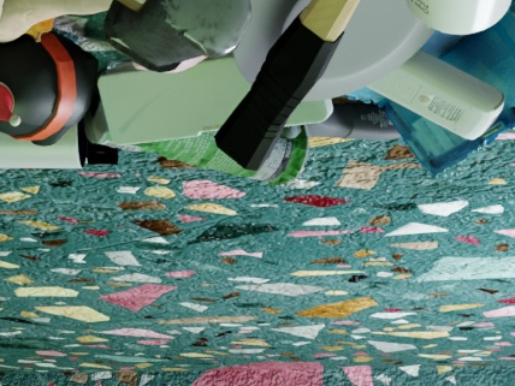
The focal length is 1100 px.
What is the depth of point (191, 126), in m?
1.032
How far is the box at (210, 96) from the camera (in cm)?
94.5
